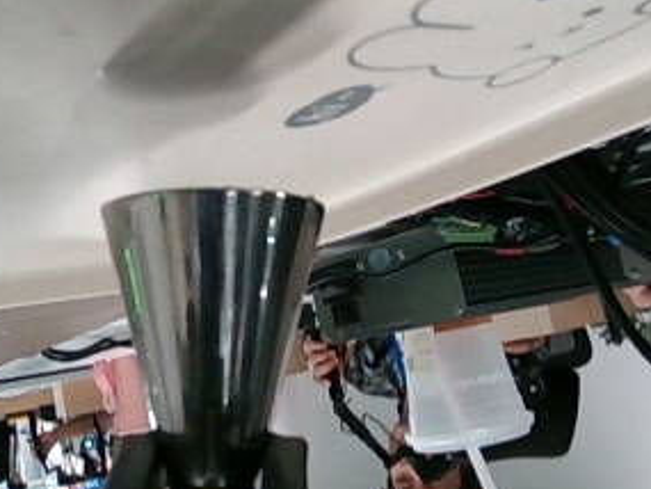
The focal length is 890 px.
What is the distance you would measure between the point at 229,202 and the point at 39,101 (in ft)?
0.152

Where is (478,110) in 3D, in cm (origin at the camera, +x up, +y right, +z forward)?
(3.5, 4.0, 23.4)

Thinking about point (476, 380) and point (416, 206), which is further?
point (476, 380)

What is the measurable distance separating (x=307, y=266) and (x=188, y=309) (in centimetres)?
2.2

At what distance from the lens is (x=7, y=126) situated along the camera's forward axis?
0.543 ft

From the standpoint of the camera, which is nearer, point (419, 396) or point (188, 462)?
point (188, 462)

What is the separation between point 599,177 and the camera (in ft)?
1.069

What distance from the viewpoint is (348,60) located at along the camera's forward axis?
17.0 cm

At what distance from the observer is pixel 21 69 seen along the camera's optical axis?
139 mm

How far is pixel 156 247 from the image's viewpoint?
13.9 cm

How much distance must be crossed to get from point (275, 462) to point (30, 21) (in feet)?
0.265

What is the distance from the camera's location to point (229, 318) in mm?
140

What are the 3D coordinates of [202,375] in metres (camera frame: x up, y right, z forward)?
(-0.021, -0.020, 0.142)

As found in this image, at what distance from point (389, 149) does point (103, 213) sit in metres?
0.127

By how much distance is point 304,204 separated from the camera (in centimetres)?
14.4

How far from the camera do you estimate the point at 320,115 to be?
207 millimetres

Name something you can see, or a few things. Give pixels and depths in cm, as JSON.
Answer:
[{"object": "small shiny metal cup", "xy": [213, 309], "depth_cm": 13.9}]

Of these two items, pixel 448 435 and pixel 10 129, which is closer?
pixel 10 129
